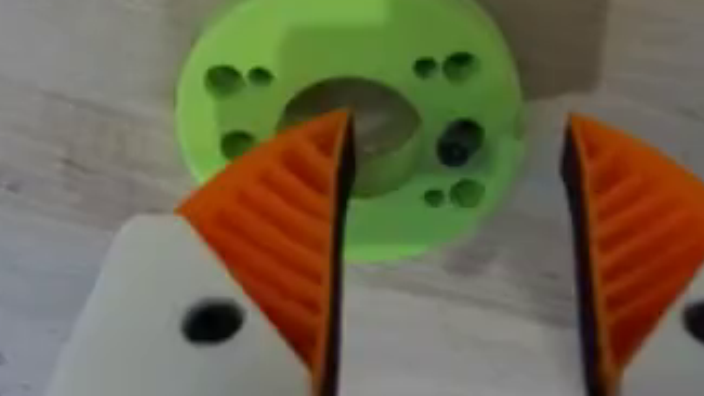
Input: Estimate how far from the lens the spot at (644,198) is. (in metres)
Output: Roughly 0.146 metres
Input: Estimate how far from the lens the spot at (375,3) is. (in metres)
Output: Roughly 0.180 metres
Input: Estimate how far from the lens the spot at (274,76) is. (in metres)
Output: Roughly 0.197 metres
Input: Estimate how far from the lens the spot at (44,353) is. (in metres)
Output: Roughly 0.294 metres
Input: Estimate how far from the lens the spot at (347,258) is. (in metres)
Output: Roughly 0.228 metres
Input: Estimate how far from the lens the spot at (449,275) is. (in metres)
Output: Roughly 0.259 metres
